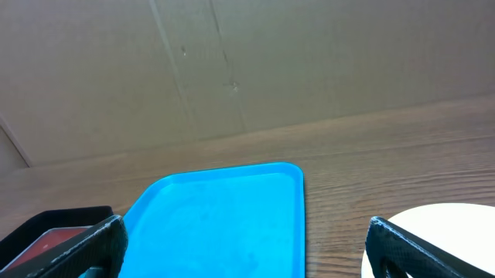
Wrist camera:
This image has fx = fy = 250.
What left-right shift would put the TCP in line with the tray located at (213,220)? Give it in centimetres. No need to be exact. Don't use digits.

five centimetres to the left

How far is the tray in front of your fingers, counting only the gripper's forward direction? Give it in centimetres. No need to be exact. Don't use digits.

twenty-two centimetres

